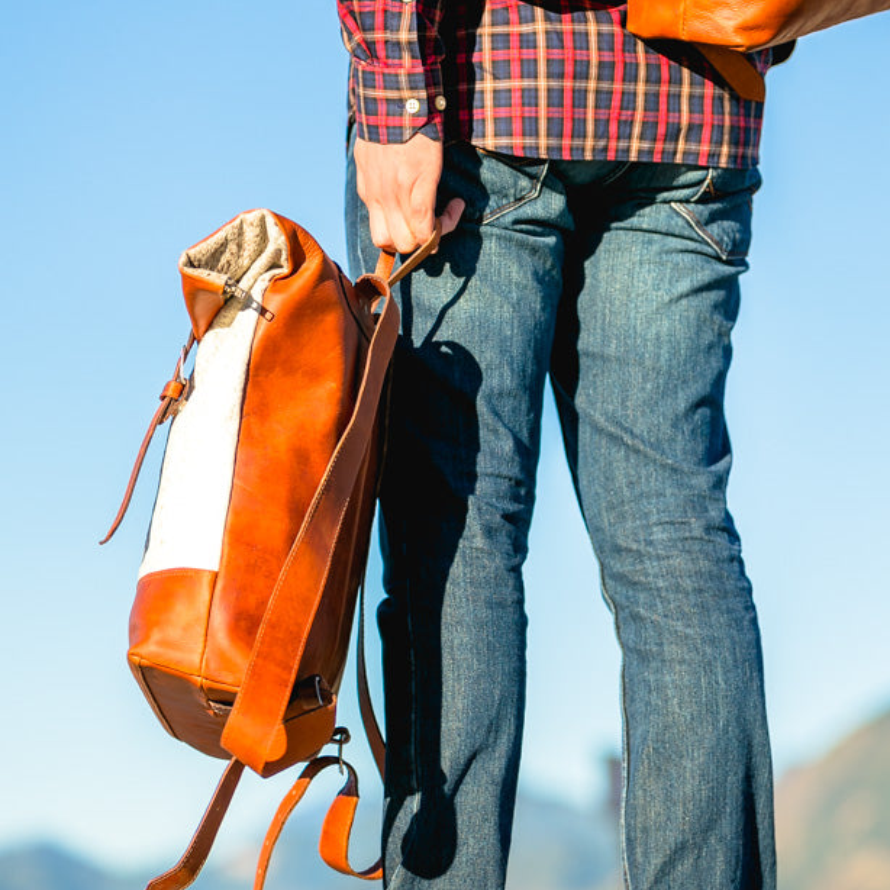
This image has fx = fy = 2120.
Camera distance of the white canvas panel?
approx. 1.64 metres

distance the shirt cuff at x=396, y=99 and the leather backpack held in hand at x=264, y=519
approx. 0.35 metres

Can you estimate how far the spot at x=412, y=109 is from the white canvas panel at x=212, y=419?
approx. 0.29 metres

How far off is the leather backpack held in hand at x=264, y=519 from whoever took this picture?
approx. 1.62 metres

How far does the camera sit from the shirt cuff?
approx. 1.69 metres

